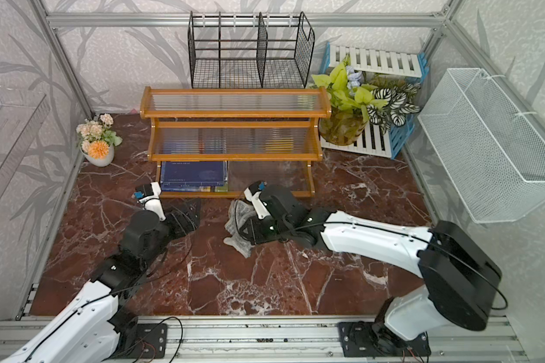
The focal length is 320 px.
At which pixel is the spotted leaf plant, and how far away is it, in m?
(400, 104), 0.900 m
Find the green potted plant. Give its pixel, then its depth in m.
(349, 103), 0.925 m
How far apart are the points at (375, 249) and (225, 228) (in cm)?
44.1
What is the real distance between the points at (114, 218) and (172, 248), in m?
0.208
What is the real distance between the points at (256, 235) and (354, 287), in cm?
32.5
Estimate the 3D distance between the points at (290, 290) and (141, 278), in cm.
41.4
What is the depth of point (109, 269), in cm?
59.6
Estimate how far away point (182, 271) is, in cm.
85.9
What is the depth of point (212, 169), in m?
1.011
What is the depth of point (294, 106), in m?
1.035
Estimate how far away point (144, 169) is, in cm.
107.3
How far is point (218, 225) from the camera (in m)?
0.944
